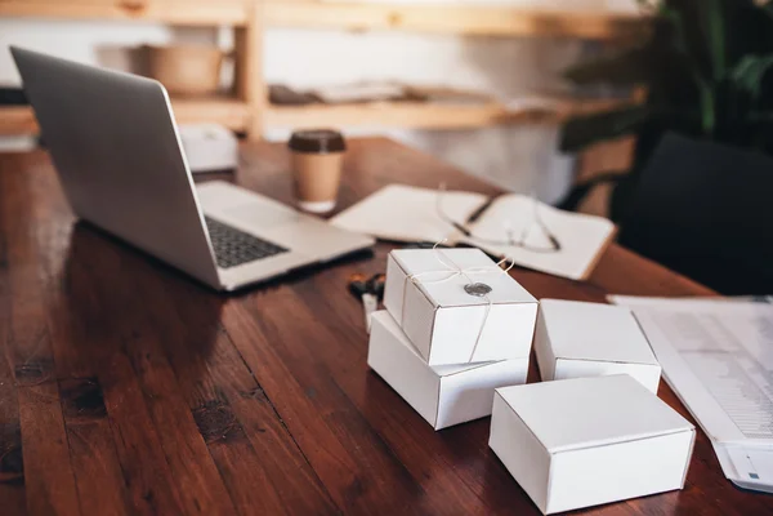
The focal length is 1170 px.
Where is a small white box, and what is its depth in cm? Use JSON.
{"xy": [437, 381], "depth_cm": 80.2}
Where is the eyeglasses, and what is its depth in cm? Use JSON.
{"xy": [508, 227], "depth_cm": 115.3}
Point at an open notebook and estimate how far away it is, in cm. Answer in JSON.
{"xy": [485, 226], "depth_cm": 114.7}
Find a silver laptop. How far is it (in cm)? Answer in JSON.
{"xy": [157, 179], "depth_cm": 97.3}
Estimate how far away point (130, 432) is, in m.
0.802
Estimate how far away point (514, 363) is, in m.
0.826
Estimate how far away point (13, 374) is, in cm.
85.7
